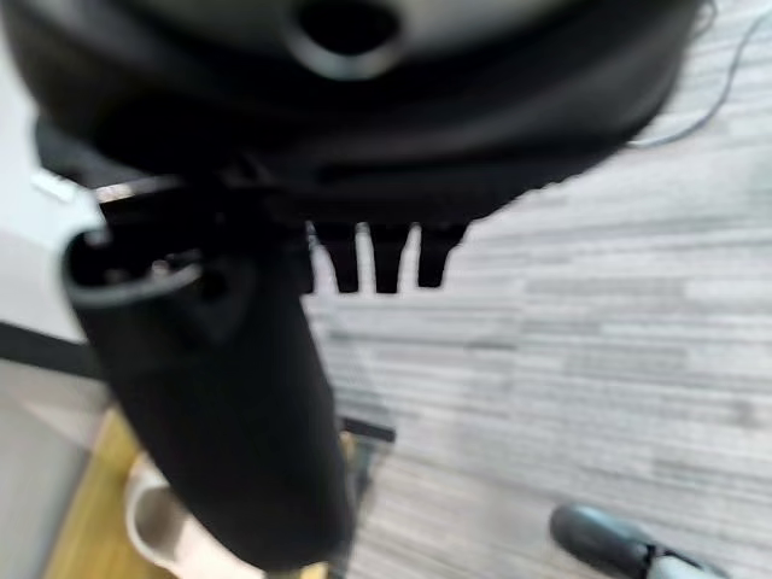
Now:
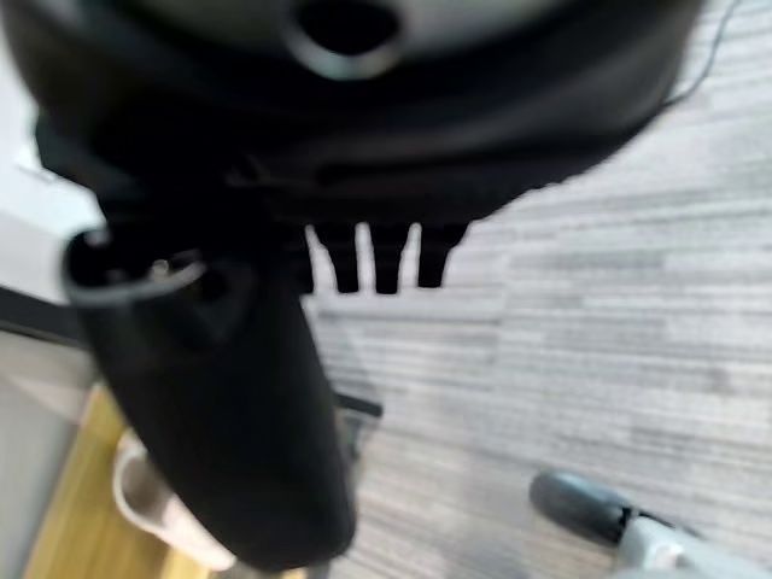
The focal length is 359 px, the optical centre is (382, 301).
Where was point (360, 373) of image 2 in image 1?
[371, 396]
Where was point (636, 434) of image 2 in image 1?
[659, 467]
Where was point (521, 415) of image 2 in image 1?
[539, 444]
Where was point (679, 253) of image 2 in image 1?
[700, 281]
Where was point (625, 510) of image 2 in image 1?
[650, 548]
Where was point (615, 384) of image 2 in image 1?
[637, 414]
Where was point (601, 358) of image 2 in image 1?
[621, 387]
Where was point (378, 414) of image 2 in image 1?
[390, 439]
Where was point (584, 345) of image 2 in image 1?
[603, 373]
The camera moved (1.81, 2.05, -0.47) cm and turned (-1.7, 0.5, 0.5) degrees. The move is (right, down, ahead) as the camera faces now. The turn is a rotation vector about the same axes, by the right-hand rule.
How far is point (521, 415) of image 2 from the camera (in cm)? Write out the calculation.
In image 1: (539, 444)
Lens distortion: small
With the camera's turn undone = (539, 444) rotated by (1.7, -0.5, -0.5) degrees = (535, 430)
Shift in y = 430 − 415 = 15 px
Pixels from centre = 430 − 301 = 129 px
Depth = (focal length × move down − pixels from centre × move ahead) / shift = (359 × 2.05 − 129 × (-0.47)) / 15 = (735.95 − (-60.63)) / 15 = 796.58 / 15 = 53.1 cm
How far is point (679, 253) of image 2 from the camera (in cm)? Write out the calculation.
In image 1: (700, 281)
Lens distortion: small
With the camera's turn undone = (700, 281) rotated by (1.7, -0.5, -0.5) degrees = (695, 268)
Shift in x = 695 − 679 = 16 px
Pixels from centre = 695 − 382 = 313 px
Depth = (focal length × move right − pixels from centre × move ahead) / shift = (359 × 1.81 − 313 × (-0.47)) / 16 = (649.79 − (-147.11)) / 16 = 796.9 / 16 = 49.8 cm
